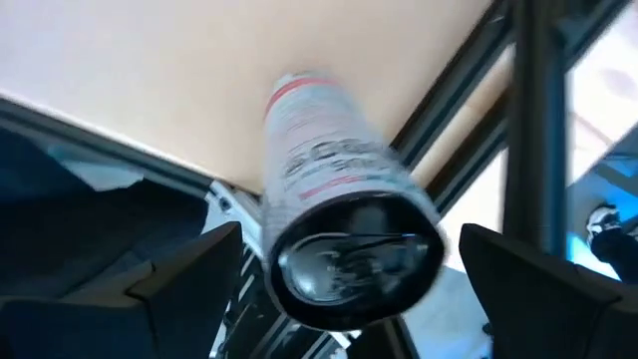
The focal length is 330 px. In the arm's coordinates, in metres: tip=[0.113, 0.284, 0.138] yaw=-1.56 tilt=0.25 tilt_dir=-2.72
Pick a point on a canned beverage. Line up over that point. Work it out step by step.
Canned beverage: at (360, 259)
Going straight down, the gripper lands at: (354, 237)
Offset right in the image ~ 0.000 m
Offset up in the image ~ -0.001 m
Image right, in the arm's axes = (cos(yaw), sin(yaw)) = (cos(-1.56), sin(-1.56)) = (0.011, -1.000)
Image up, in the arm's axes = (-sin(yaw), cos(yaw)) = (1.000, 0.011)
Move = offset right * image right + offset up * image up = 0.000 * (0.011, -1.000) + (-0.001) * (1.000, 0.011) = (-0.001, 0.000) m
Target = tip + move = (0.113, 0.284) + (-0.001, 0.000) = (0.112, 0.284) m
Length of the move = sqrt((-0.001)**2 + 0.000**2) = 0.001 m
Lined up already (within 0.02 m)? 0.001 < 0.02, so yes
